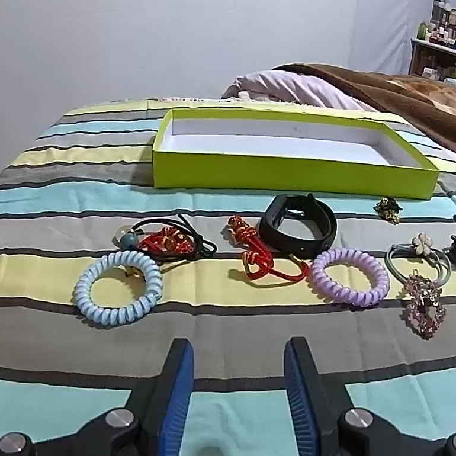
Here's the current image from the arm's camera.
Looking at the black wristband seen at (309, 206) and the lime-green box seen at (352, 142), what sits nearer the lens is the black wristband.
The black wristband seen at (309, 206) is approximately 54 millimeters in width.
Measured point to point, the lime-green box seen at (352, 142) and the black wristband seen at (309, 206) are 214 millimeters apart.
